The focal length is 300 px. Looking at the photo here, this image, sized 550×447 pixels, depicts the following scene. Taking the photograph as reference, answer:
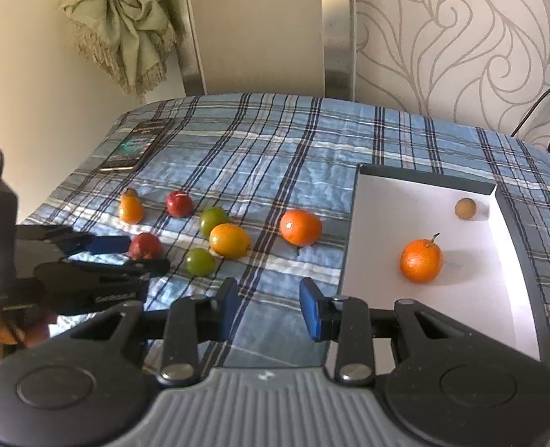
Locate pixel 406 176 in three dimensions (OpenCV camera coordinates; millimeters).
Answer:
(145, -51, 310)

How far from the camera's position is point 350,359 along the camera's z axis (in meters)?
0.063

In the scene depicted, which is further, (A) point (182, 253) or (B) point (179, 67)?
(B) point (179, 67)

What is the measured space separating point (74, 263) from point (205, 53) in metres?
0.570

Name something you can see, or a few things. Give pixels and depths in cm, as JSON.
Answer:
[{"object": "tray", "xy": [422, 174], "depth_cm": 30.4}, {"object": "small brown fruit", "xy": [466, 207], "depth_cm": 28.6}]

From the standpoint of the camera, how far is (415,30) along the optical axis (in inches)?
17.96

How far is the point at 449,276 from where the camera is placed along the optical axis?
246 millimetres

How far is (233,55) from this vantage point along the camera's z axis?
574 mm

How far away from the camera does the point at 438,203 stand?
0.308 m

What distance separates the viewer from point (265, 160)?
0.407m

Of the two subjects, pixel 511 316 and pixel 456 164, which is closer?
pixel 511 316

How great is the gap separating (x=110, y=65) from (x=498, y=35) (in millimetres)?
784

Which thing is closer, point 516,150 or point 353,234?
point 353,234

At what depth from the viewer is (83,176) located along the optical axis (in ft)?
1.400

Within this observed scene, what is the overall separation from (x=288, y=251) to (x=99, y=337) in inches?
9.10

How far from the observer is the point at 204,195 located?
14.26 inches

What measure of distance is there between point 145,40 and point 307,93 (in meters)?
0.369

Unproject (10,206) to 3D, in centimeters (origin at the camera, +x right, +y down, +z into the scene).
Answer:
(-14.4, -0.7, 11.8)
